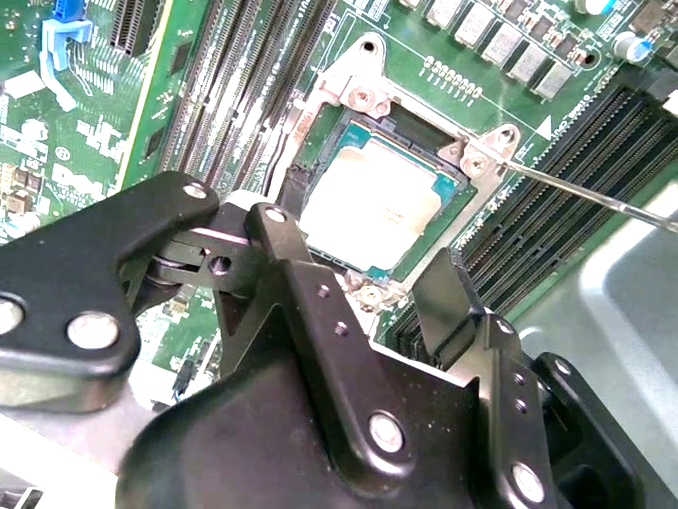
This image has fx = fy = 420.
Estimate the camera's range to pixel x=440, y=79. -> 13.6 cm
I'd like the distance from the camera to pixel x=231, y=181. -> 15.7 cm
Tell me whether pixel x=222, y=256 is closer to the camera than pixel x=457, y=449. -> no
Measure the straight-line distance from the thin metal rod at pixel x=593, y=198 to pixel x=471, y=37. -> 5.9 cm
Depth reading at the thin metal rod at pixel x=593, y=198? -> 10.5 cm
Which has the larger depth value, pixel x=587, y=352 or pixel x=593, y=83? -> pixel x=587, y=352
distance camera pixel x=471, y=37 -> 12.3 cm
